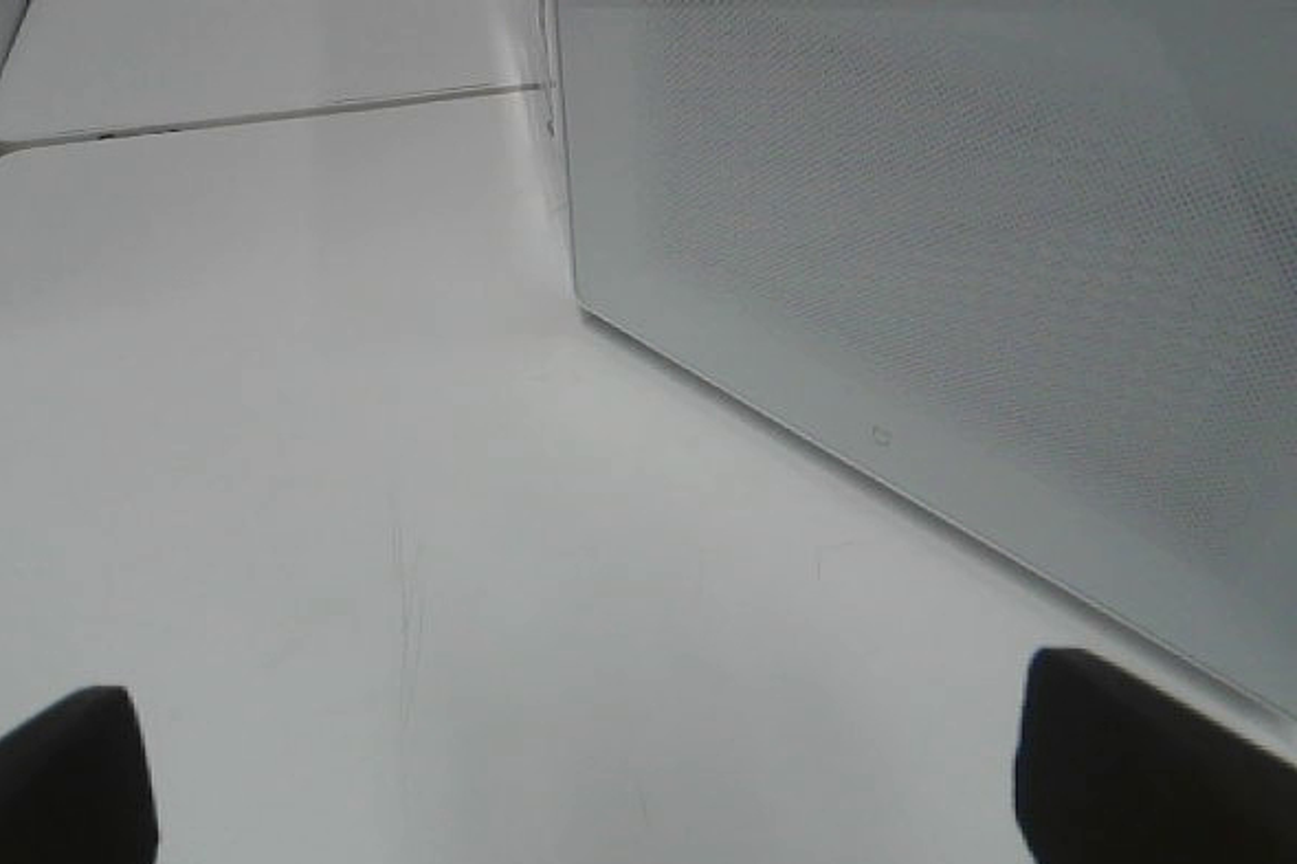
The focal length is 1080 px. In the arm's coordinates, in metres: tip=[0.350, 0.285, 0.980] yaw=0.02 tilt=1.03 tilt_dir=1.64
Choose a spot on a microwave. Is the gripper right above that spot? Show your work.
Microwave: at (977, 242)
Where the gripper would land: below the picture
Gap right in the picture ≈ 0.114 m
Gap up in the picture ≈ 0.218 m
Picture right, in the arm's axes = (cos(yaw), sin(yaw)) = (cos(0.02), sin(0.02)) = (1.000, 0.020)
Picture up, in the arm's axes = (-sin(yaw), cos(yaw)) = (-0.020, 1.000)
Move = gap right × picture right + gap up × picture up = 0.114 × (1.000, 0.020) + 0.218 × (-0.020, 1.000) = (0.110, 0.220) m
New position = tip + move = (0.350, 0.285) + (0.110, 0.220) = (0.460, 0.505) m
Distance to move = √(0.110² + 0.220²) = 0.246 m
Lined up (within 0.02 m)? 0.246 ≥ 0.02, so no
